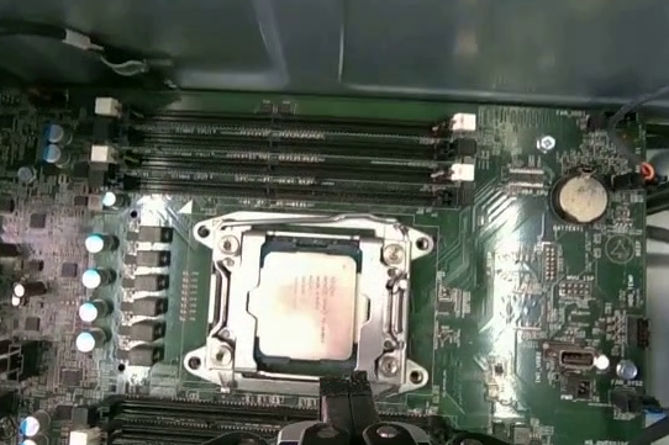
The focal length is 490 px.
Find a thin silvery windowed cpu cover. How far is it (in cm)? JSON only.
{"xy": [231, 302], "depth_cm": 20.4}
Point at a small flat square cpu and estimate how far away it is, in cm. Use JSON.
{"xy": [309, 301], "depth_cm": 20.1}
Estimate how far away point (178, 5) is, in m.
0.149
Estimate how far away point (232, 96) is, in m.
0.217
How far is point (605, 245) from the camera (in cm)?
20.8
